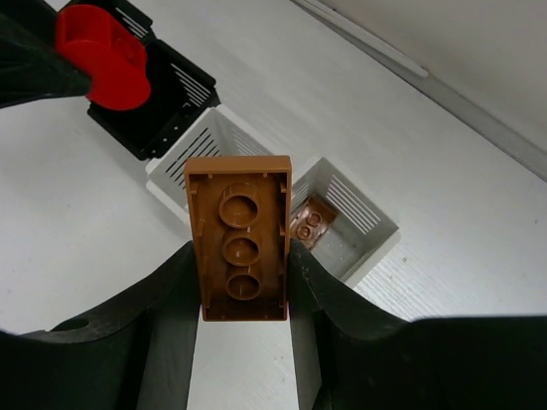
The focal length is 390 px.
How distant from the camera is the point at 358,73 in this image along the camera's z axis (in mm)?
418

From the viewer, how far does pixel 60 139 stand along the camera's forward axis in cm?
42.0

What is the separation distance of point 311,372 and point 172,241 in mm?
324

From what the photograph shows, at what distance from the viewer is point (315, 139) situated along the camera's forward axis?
1.324ft

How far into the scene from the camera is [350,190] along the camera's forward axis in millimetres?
295

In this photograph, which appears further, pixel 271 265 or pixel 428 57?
pixel 428 57

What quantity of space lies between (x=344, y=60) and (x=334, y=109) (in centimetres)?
6.0

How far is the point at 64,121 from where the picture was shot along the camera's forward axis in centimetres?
42.5

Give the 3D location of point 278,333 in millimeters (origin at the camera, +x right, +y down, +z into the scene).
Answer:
(4, 118, 363)

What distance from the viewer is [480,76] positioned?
388 mm

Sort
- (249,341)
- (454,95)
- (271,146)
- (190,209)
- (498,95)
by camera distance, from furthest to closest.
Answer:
(454,95), (498,95), (249,341), (271,146), (190,209)

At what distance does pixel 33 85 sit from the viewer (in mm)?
209

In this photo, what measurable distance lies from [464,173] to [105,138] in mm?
372

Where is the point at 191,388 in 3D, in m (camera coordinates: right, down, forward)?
(-0.075, 0.167, 0.356)

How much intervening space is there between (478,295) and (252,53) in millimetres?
334

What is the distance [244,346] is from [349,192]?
17.5 centimetres

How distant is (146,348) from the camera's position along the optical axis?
2.86 inches

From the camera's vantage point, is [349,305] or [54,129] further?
[54,129]

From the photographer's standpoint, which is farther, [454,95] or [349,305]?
[454,95]

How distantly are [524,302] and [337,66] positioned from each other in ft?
0.954

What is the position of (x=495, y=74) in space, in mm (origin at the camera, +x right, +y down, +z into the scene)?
(210, -123, 373)

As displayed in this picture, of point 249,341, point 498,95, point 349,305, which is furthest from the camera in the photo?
point 498,95

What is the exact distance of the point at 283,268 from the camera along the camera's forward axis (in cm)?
13.5
